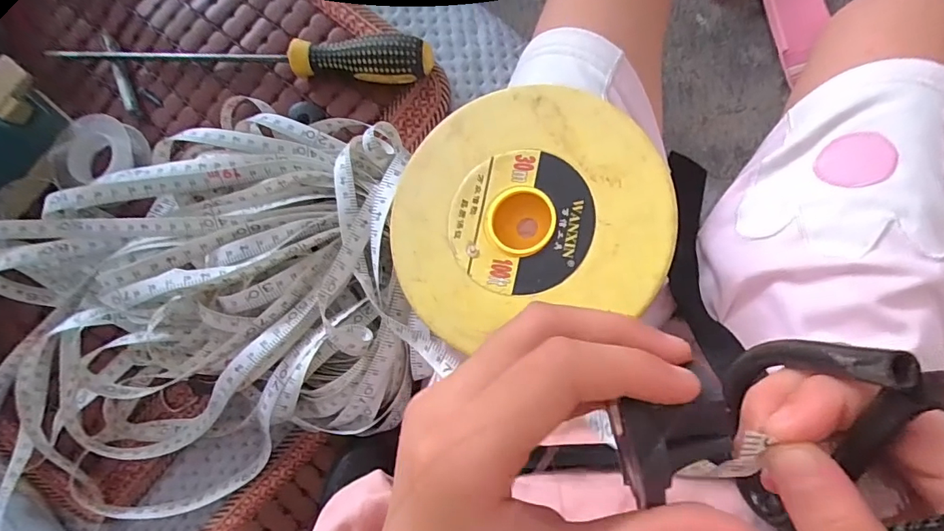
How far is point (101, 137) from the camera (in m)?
0.35
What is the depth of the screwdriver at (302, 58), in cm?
35.6
